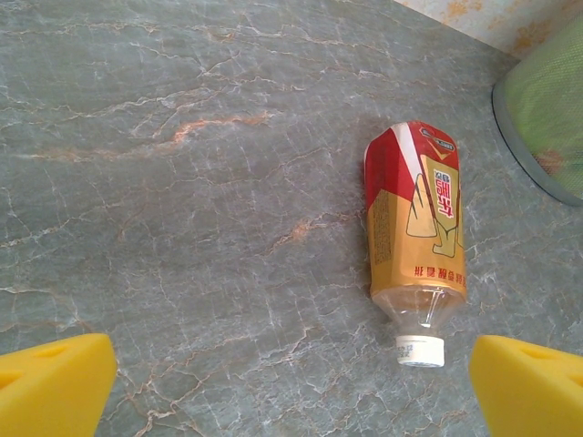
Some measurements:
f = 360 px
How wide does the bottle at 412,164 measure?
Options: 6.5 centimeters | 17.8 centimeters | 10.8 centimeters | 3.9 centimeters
6.5 centimeters
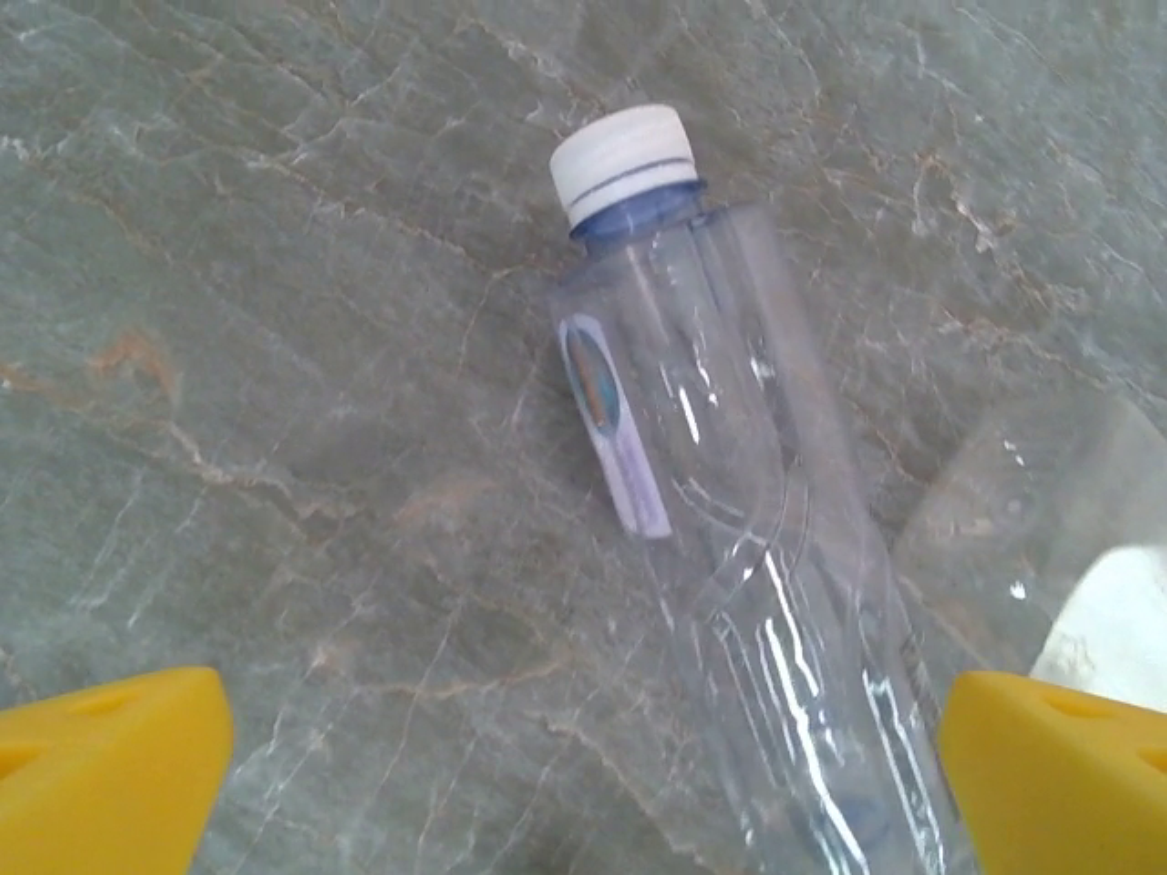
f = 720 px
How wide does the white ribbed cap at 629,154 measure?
1.8 centimeters
